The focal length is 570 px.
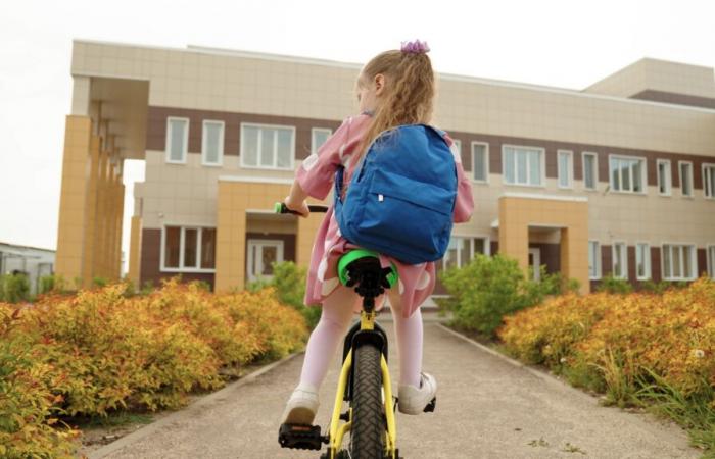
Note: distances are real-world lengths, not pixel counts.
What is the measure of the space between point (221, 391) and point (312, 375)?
4.18 metres

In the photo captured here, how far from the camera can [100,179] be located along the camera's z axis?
78.6 ft

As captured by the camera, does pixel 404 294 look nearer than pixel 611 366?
Yes

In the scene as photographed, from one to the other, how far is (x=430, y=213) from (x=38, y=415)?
2.45 meters

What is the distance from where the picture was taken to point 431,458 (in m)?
3.96

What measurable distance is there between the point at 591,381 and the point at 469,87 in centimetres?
1907

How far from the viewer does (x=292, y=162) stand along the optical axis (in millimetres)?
21922

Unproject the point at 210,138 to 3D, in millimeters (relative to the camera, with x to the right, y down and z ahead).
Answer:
(-5445, -3396, 21250)

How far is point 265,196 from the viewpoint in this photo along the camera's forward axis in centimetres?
1972

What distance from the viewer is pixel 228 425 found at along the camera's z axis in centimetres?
484

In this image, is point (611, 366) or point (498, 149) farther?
point (498, 149)

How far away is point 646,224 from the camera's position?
26.1 meters

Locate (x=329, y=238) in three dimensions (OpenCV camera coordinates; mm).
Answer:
(-121, 37, 2465)

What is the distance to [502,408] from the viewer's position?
565 centimetres

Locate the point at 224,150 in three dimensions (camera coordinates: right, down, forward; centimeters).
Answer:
(-492, -292, 2112)

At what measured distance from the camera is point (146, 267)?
2006 centimetres

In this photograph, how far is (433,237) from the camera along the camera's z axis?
2229 millimetres

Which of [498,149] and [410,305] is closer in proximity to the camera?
[410,305]

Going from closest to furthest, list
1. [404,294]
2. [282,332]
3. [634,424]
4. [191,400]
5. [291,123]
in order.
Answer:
[404,294]
[634,424]
[191,400]
[282,332]
[291,123]

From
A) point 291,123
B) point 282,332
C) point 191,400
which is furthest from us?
point 291,123

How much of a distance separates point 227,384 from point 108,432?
8.23ft

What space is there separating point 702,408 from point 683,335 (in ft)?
2.54

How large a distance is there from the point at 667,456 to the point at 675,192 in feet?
86.5
